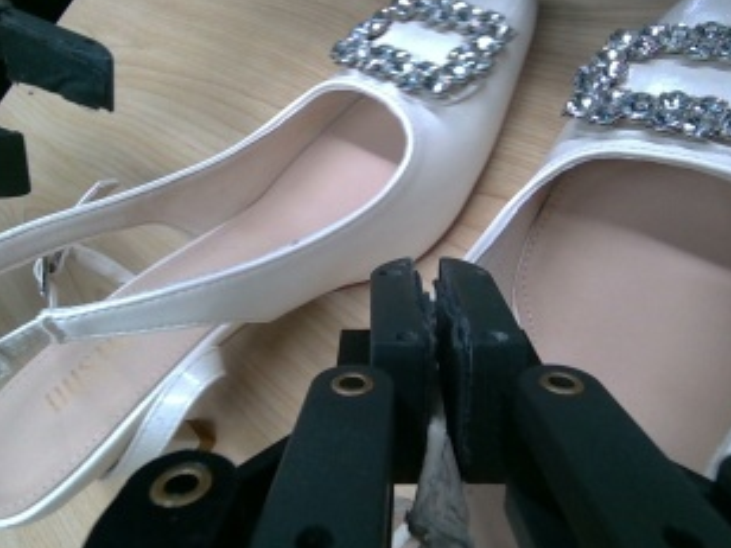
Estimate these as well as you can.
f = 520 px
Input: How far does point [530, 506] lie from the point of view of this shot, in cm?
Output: Looks like 6.8 cm.
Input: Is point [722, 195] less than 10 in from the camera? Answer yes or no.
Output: Yes.
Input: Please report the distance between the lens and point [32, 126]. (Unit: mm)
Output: It's roughly 377 mm from the lens.
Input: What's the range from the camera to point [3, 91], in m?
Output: Roughly 0.425 m.
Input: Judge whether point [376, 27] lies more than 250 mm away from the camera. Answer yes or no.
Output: No.
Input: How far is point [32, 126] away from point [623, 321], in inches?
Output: That's roughly 16.1 in.
